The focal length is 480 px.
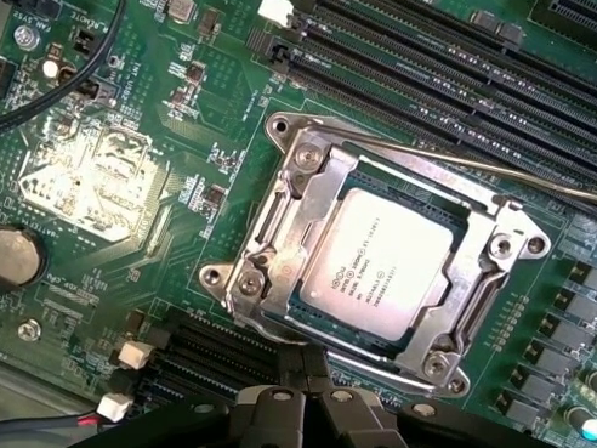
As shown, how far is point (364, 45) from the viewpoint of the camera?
0.15m

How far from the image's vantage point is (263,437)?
0.09 meters

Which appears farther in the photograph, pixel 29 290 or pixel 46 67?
pixel 29 290

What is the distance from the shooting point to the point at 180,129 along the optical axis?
155mm

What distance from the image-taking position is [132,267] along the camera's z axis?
6.40 inches

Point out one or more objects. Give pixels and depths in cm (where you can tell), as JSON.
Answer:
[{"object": "cpu", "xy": [374, 265], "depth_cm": 15.6}, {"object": "thin metal lever", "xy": [507, 168], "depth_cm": 15.8}, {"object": "round coin battery", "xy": [11, 257], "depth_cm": 15.6}, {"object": "black cable", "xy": [106, 44]}]

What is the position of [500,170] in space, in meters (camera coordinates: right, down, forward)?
(0.064, -0.017, 0.156)

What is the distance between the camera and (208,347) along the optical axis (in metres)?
0.17

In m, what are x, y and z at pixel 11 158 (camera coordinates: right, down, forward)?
(-0.098, -0.022, 0.155)

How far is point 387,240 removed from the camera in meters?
0.15

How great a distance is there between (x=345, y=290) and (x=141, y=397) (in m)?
0.08

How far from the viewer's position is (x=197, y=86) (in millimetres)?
153

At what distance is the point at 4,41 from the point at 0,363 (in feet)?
0.37

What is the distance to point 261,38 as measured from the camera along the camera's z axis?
0.13m

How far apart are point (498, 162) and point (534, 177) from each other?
0.01m

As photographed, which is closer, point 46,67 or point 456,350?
point 46,67

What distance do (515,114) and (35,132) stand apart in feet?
0.52
